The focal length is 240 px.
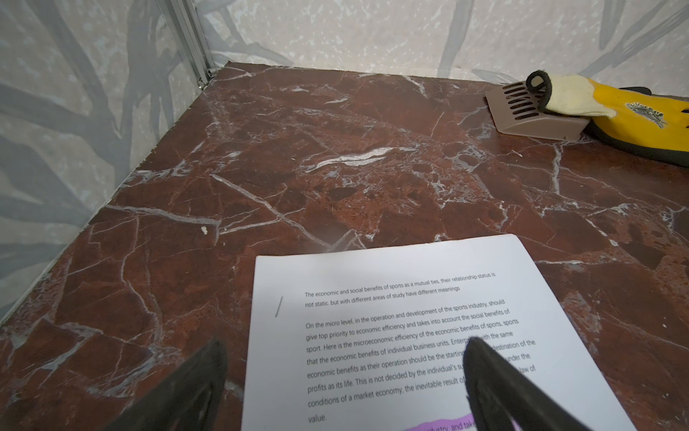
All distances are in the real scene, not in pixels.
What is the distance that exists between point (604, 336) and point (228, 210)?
292 millimetres

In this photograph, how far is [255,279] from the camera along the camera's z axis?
177mm

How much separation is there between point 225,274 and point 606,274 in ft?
0.956

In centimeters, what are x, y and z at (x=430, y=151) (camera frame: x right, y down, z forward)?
(9.6, -6.5, 26.7)

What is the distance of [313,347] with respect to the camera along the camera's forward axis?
0.153m

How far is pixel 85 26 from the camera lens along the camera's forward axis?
247 millimetres

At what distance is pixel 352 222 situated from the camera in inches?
8.24

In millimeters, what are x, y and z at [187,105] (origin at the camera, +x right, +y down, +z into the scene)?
(-253, -167, 394)

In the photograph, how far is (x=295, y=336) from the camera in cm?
15.6

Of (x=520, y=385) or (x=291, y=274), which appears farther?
(x=291, y=274)

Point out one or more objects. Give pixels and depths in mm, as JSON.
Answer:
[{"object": "grey slotted wedge", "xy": [529, 108], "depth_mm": 285}, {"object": "bare table", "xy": [336, 168], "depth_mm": 248}, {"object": "highlighted document", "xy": [391, 268], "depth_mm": 185}]

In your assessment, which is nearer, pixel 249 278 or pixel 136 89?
pixel 249 278

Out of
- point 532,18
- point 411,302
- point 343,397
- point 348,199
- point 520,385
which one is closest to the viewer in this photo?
point 520,385

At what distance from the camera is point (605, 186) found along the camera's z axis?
24.2 centimetres

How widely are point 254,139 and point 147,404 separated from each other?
0.247 m

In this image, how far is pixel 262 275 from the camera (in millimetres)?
178

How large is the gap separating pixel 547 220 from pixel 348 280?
0.612ft

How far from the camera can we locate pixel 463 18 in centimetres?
33.3
